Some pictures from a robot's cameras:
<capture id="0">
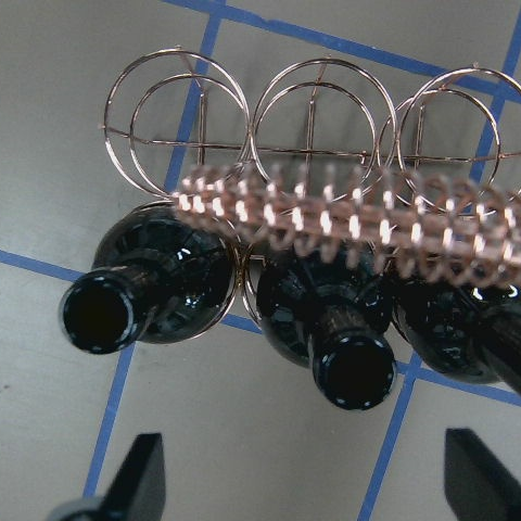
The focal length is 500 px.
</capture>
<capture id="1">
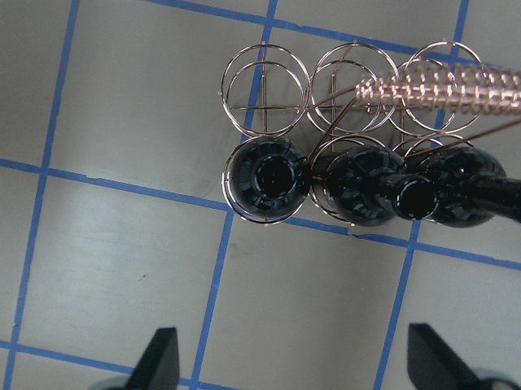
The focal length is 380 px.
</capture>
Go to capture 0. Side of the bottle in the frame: left.
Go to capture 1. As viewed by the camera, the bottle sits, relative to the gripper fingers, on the right.
